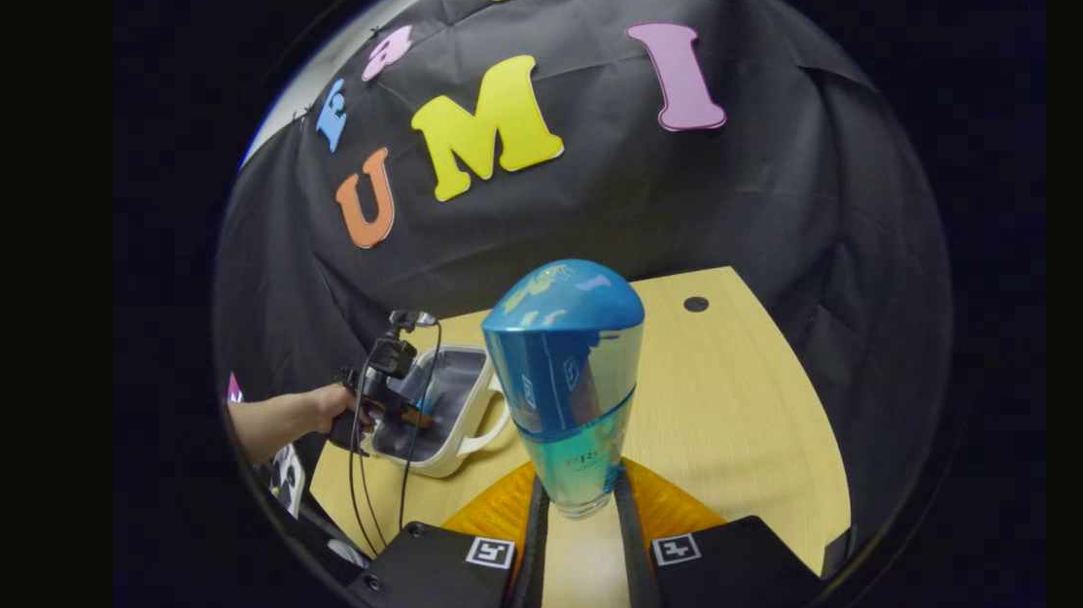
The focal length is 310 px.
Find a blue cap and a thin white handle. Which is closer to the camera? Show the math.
Blue cap: pixel (564, 324), depth ≈ 6.3 cm
Thin white handle: pixel (473, 443), depth ≈ 42.0 cm
Comparison: 6.3 < 42.0
Answer: blue cap
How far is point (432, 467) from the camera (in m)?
0.38
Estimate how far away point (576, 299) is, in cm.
6.8
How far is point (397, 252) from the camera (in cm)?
82.6
